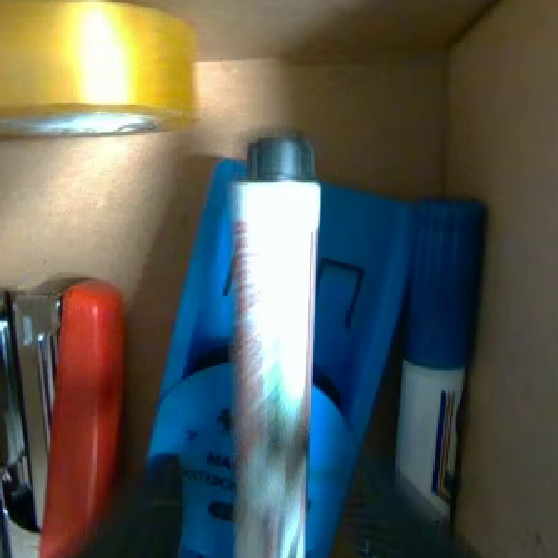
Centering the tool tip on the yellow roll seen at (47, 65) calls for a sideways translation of 3.9 cm left.
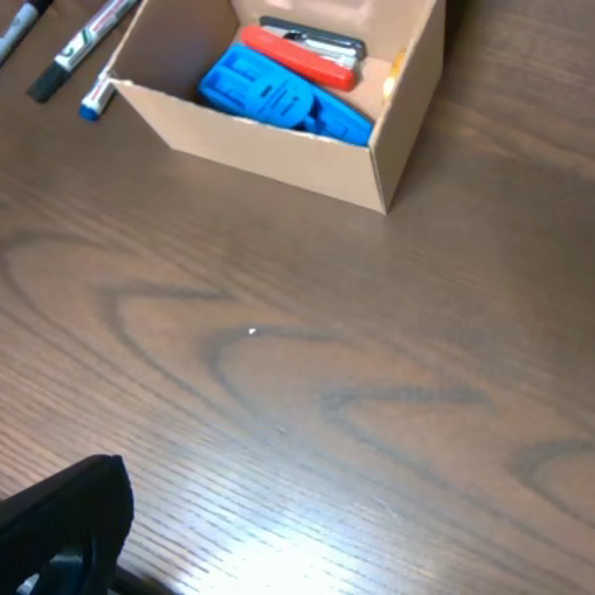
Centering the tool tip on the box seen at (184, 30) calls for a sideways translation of 14.8 cm left.
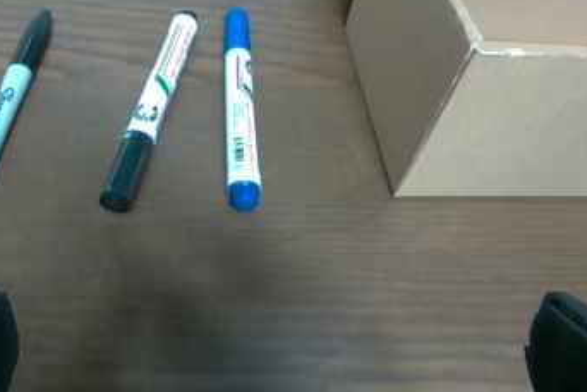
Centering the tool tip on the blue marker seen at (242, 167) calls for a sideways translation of 1.1 cm left.
